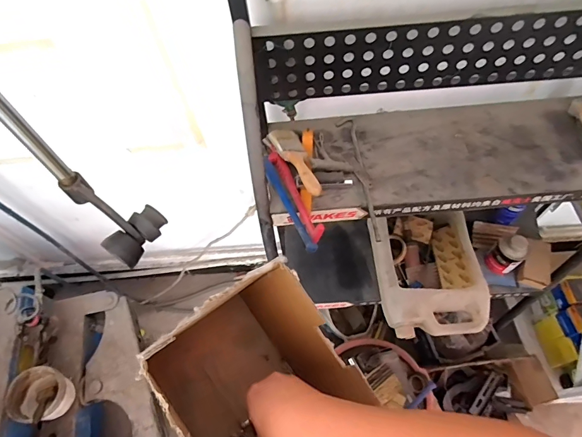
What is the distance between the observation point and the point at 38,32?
642 mm

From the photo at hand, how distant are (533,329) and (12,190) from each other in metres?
1.593

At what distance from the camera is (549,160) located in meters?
0.648

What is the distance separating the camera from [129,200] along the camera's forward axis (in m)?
1.218

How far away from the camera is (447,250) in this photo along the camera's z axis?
927 millimetres

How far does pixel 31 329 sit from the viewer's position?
3.164 ft

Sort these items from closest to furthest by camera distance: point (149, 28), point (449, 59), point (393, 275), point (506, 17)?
point (506, 17)
point (449, 59)
point (149, 28)
point (393, 275)

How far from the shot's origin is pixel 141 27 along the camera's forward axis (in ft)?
2.207

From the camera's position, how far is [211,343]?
56.3cm

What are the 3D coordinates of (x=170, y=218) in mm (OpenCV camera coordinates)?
(-419, 1, 1292)

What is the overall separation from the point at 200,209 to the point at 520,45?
962 mm

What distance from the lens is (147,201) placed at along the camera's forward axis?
4.070 feet

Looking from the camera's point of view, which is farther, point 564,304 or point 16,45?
point 564,304

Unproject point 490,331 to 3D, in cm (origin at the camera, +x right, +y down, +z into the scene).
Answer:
(60.6, 34.4, 112.6)

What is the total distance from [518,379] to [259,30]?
123.7cm

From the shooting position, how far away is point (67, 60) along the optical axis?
68.8 centimetres

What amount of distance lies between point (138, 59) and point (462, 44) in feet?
1.882

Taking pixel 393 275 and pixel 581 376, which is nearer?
pixel 393 275

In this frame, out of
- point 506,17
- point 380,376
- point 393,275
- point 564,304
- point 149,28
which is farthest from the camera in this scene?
point 564,304

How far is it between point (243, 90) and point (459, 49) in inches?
13.61

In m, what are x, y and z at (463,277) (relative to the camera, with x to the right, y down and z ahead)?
(0.402, 0.137, 0.863)

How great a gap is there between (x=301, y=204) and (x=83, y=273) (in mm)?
1174

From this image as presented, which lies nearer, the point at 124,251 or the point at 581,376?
the point at 124,251
